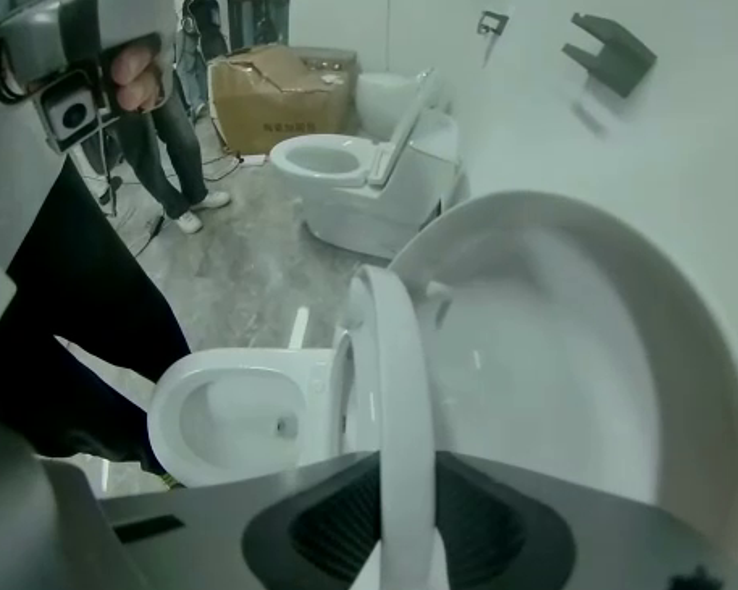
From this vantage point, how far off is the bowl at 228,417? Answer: ~0.622 metres
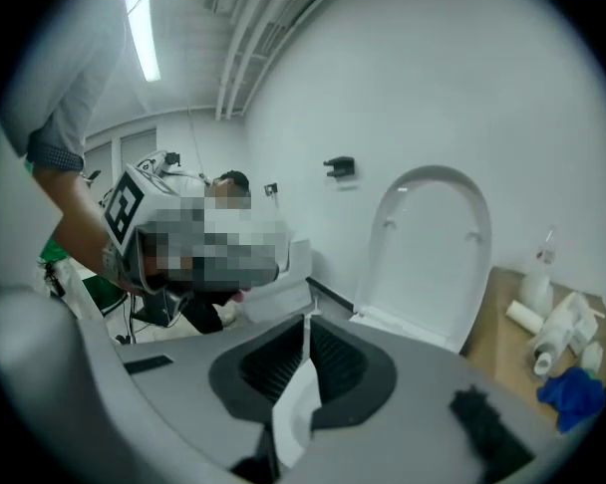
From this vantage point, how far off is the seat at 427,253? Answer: ~0.367 metres
